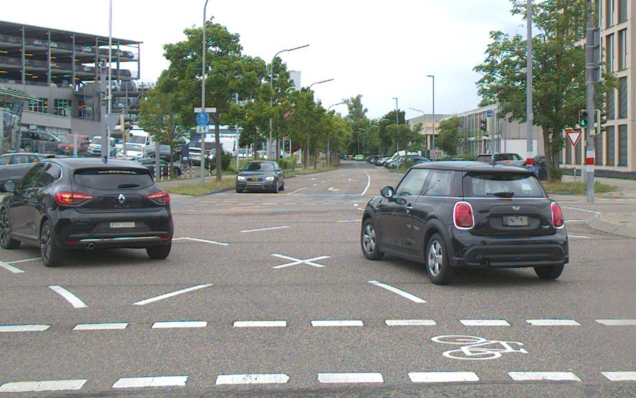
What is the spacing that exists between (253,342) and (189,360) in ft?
2.42

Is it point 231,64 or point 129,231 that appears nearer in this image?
point 129,231

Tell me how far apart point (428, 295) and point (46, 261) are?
19.7 ft

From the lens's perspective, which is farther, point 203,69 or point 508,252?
point 203,69

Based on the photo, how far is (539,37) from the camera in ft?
148

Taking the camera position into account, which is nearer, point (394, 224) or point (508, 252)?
point (508, 252)

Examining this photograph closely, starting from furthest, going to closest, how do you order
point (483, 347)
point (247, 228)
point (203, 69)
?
1. point (203, 69)
2. point (247, 228)
3. point (483, 347)

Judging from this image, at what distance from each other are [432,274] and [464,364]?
4690 millimetres

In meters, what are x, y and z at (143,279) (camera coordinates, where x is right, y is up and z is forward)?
(-2.11, -0.92, 10.79)

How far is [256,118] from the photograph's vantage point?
5536 centimetres

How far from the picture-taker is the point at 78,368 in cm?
658

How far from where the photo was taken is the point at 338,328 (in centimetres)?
784

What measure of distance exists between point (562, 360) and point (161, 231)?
6717mm

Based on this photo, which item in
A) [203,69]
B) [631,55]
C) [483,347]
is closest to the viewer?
[483,347]

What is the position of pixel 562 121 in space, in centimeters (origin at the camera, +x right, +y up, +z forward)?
(1263, 382, 4382)

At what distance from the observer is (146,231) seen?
470 inches

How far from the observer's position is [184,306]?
9.01m

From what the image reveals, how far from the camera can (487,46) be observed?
44458mm

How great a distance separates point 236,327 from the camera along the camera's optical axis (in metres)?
7.90

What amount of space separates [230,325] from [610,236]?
10.0m

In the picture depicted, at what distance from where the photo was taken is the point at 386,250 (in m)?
12.4

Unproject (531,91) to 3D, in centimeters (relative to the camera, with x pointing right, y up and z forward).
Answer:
(1066, 509, 4244)

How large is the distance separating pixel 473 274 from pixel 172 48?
116ft
